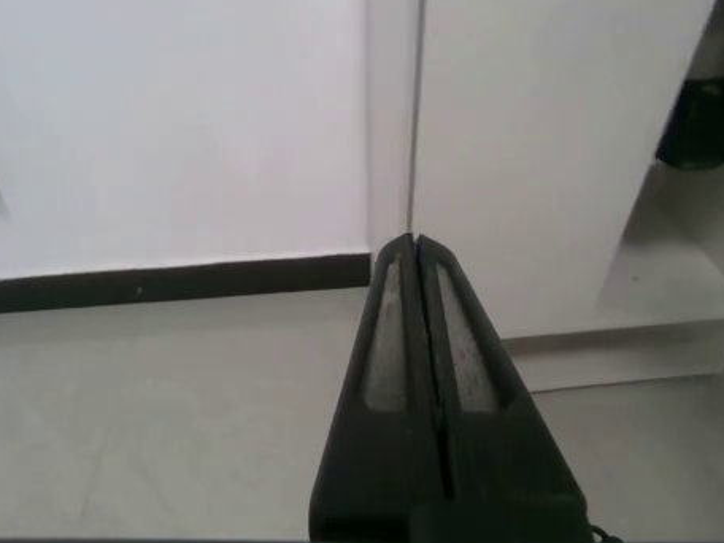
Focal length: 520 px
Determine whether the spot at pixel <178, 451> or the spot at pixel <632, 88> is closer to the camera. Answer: The spot at pixel <632, 88>
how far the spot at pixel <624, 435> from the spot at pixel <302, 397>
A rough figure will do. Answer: 45 cm
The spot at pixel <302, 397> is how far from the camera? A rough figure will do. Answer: 73 cm
